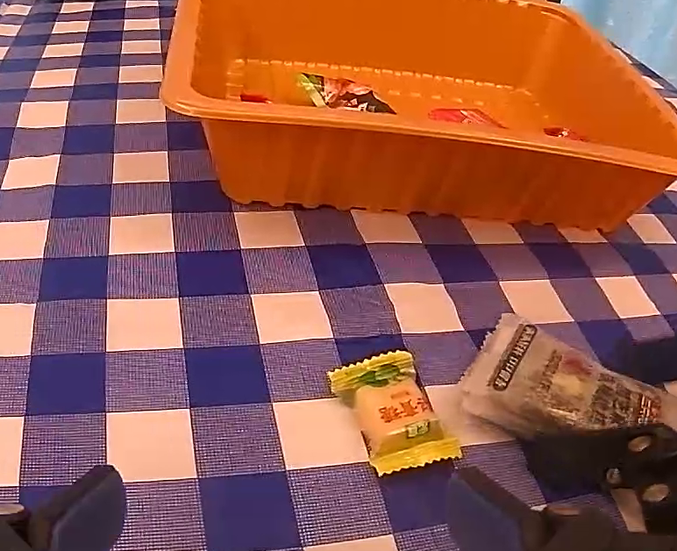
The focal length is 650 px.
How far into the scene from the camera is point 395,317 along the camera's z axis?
0.265m

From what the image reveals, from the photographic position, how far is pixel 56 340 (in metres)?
0.226

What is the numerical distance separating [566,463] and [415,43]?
1.047 feet

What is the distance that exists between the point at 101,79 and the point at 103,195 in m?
0.130

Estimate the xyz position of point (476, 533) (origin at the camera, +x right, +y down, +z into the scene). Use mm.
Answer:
(27, 48, 115)

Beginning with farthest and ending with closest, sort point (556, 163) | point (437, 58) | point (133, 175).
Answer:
point (437, 58) > point (133, 175) > point (556, 163)

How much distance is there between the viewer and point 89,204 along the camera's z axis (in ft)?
0.949

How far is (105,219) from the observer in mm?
283

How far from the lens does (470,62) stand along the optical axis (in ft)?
1.455

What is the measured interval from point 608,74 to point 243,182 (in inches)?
9.78

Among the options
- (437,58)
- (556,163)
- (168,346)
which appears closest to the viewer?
(168,346)

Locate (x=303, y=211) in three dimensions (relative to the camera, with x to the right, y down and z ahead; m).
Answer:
(-0.016, -0.030, 0.308)

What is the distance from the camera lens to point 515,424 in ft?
0.717

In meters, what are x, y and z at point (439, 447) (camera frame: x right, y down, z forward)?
(0.034, 0.056, 0.211)

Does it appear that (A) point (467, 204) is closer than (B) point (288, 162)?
No

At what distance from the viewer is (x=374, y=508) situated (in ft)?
0.643

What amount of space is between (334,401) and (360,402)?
0.014 meters

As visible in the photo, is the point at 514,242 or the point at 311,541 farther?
the point at 514,242

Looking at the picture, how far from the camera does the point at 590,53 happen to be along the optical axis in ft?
1.308

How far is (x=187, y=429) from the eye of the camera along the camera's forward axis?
0.208 metres

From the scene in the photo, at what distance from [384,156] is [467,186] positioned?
4.7 centimetres

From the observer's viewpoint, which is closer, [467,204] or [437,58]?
[467,204]

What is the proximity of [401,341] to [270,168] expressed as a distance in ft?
0.312
